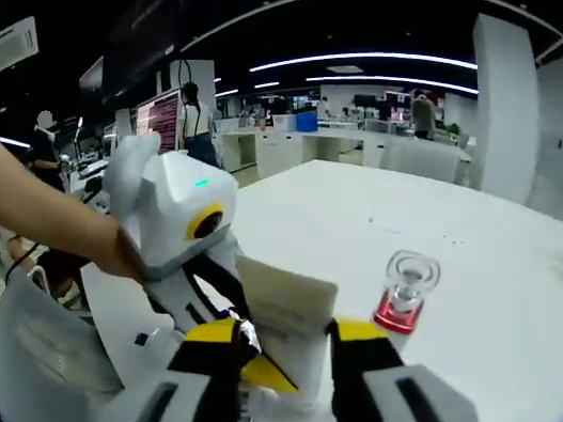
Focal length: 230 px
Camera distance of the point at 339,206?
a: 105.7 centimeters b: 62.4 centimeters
b
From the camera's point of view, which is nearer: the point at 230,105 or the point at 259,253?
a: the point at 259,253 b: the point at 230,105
a
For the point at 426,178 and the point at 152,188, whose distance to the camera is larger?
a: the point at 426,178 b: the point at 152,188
a
